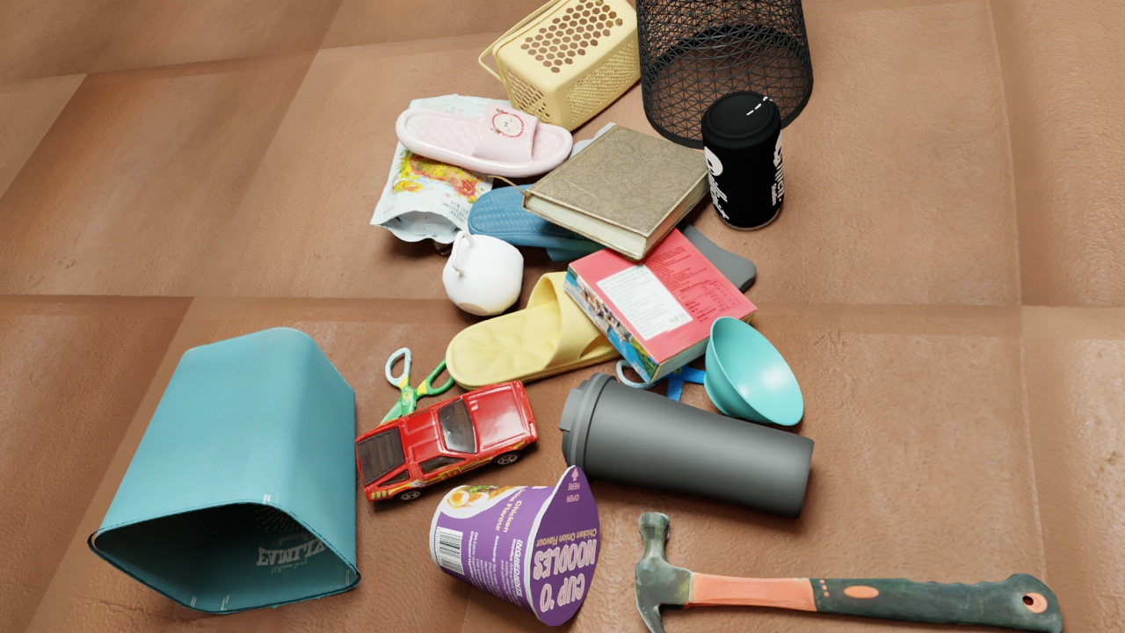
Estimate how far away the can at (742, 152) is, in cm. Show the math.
Edges: (740, 91), (746, 230)
Real size across the line of sight: about 15.1 cm
Size in the image = sqrt((746 - 740)^2 + (230 - 91)^2) = 139 px
Focal length: about 810 px
Depth = focal length * real size / size in the image = 810 * 15.1 / 139 = 88.0 cm
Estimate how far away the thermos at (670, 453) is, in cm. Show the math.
Edges: (561, 415), (805, 492)
Real size across the line of sight: about 23.6 cm
Size in the image = sqrt((805 - 561)^2 + (492 - 415)^2) = 256 px
Depth = focal length * real size / size in the image = 810 * 23.6 / 256 = 74.7 cm
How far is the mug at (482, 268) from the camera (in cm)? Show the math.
Edges: (482, 235), (482, 316)
Real size across the line of sight: about 9.2 cm
Size in the image = 316 - 235 = 81 px
Depth = focal length * real size / size in the image = 810 * 9.2 / 81 = 92.0 cm
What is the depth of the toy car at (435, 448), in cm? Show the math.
Edges: (359, 474), (533, 411)
Real size across the line of sight: about 19.1 cm
Size in the image = sqrt((533 - 359)^2 + (474 - 411)^2) = 185 px
Depth = focal length * real size / size in the image = 810 * 19.1 / 185 = 83.6 cm
